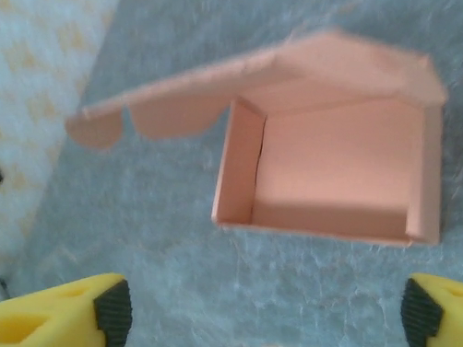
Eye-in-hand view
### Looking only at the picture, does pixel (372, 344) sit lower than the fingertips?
Yes.

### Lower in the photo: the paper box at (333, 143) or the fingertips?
The fingertips.

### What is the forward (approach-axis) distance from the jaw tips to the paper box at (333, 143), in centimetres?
17.7 cm.

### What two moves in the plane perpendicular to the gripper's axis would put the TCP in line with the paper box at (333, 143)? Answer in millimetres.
Right 51 mm; down 37 mm.

